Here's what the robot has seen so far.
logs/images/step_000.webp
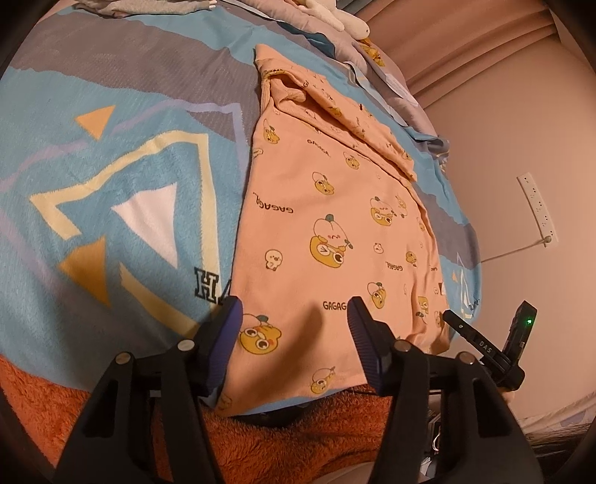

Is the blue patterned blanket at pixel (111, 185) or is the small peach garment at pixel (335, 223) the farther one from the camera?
The small peach garment.
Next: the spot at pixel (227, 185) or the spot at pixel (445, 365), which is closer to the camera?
The spot at pixel (445, 365).
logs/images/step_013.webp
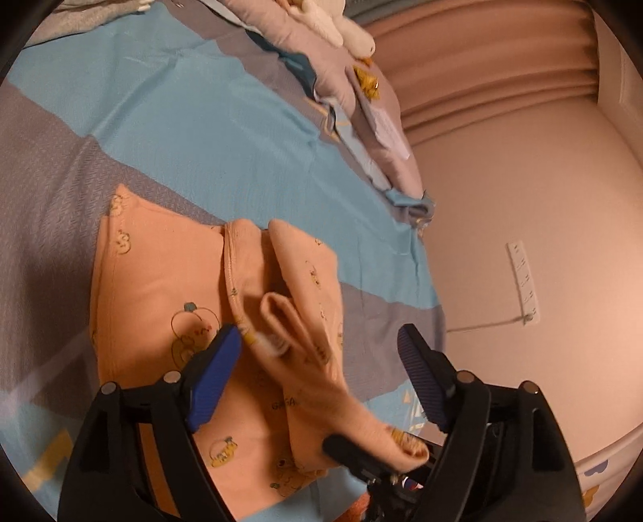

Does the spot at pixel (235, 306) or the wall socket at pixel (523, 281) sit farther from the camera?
The wall socket at pixel (523, 281).
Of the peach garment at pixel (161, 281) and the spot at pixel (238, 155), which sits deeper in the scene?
The spot at pixel (238, 155).
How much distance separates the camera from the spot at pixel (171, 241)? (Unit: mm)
139mm.
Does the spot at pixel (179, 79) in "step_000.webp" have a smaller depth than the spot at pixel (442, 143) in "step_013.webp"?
Yep.
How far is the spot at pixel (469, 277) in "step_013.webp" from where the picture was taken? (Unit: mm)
1072mm.
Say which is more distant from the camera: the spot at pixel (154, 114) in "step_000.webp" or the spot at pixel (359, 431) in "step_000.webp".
The spot at pixel (359, 431) in "step_000.webp".
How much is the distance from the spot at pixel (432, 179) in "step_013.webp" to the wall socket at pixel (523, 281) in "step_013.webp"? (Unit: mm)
835mm.
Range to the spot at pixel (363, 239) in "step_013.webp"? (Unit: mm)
423mm.
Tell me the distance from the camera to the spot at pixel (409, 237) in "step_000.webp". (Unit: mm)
294mm.
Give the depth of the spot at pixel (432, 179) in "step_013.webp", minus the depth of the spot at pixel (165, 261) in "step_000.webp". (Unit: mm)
1290mm.
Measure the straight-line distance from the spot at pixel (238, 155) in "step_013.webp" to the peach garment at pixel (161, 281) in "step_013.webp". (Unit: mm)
156mm.
